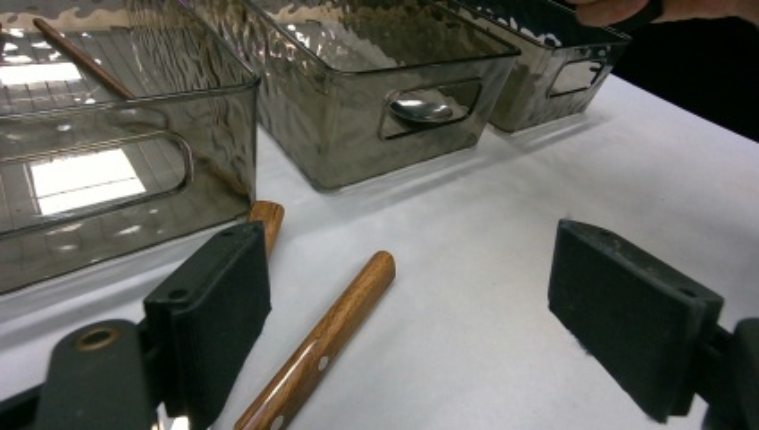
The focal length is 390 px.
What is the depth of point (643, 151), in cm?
37.1
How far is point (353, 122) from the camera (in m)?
0.207
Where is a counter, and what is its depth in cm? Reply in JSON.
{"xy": [484, 269], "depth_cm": 21.7}
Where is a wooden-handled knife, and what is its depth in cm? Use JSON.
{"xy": [323, 344], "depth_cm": 15.1}
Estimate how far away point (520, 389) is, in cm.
16.9
